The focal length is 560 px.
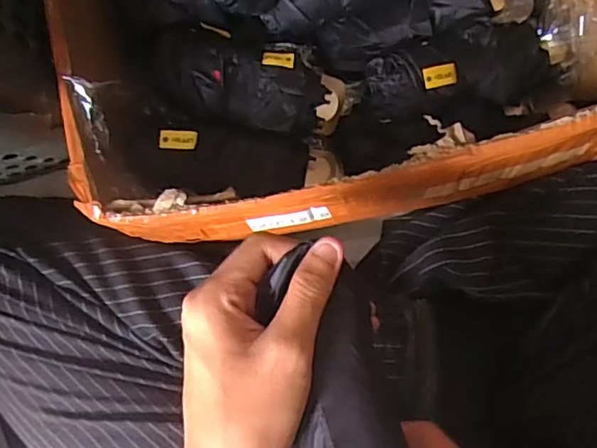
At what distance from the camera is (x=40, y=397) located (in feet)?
1.365

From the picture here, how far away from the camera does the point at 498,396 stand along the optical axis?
1.323ft

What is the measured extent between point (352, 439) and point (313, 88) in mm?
314

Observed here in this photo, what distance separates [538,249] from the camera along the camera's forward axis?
0.424 m

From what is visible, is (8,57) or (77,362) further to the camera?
(77,362)

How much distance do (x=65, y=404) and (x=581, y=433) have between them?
1.203 feet

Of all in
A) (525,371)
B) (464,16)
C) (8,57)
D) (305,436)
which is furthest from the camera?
(464,16)

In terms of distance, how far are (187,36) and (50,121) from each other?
0.426 feet

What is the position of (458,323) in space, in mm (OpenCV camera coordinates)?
(121, 75, 425)

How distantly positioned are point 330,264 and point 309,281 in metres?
0.014

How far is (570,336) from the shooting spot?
40.8 cm

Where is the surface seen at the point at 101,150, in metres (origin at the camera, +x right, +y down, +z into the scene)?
(-0.137, -0.051, 0.390)

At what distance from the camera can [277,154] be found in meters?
0.478

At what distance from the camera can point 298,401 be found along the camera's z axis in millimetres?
245

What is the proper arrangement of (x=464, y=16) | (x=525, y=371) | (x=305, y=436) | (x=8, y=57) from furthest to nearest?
(x=464, y=16), (x=525, y=371), (x=8, y=57), (x=305, y=436)

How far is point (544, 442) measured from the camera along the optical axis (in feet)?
1.272

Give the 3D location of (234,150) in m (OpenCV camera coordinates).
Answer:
(-0.054, -0.062, 0.475)

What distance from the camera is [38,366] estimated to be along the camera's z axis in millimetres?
416

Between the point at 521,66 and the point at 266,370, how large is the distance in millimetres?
357

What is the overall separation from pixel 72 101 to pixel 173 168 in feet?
0.336

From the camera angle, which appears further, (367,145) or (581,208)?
(367,145)

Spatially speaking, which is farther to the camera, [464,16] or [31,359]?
[464,16]

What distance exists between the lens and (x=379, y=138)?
49.9 centimetres
